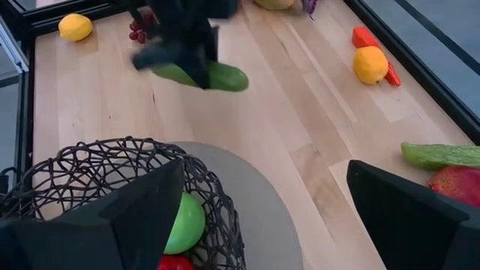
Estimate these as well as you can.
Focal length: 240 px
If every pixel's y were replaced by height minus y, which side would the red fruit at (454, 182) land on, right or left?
right
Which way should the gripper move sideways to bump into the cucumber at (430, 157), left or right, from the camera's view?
right
